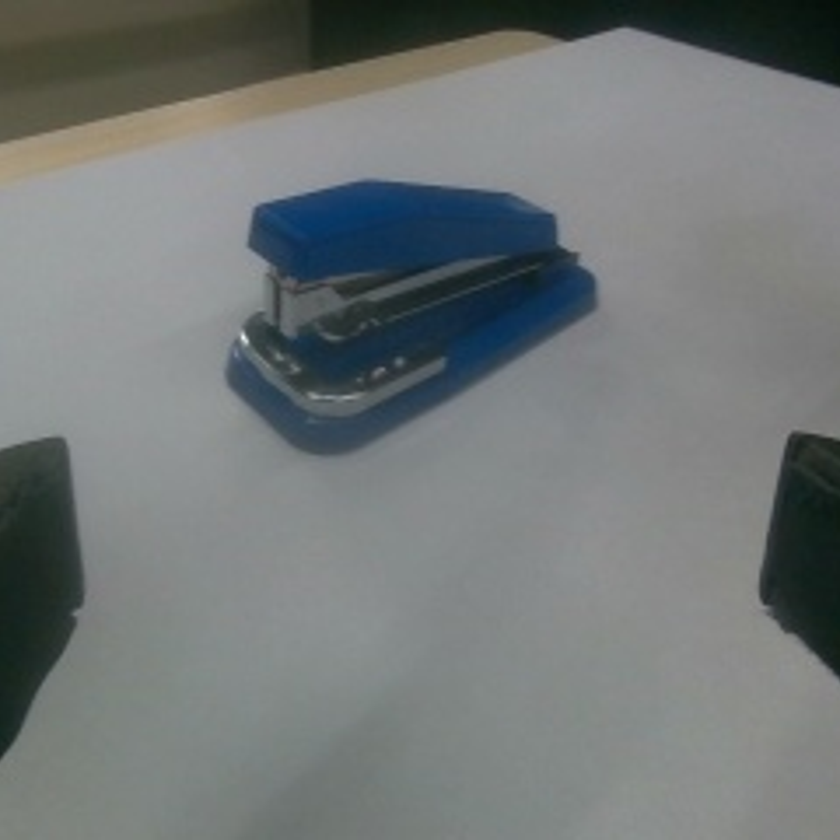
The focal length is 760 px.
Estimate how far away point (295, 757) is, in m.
0.154
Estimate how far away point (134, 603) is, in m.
0.180
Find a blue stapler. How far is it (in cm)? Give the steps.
Position in the image: (421, 278)
Edges: (328, 190), (450, 394)
Apparent size = √((450 − 328)² + (394 − 190)²) = 238 px
Physical size ≈ 7.1 cm
Distance = focal length × physical size ÷ apparent size = 760 × 7.1 ÷ 238 = 22.7 cm
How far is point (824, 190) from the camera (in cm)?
36.1
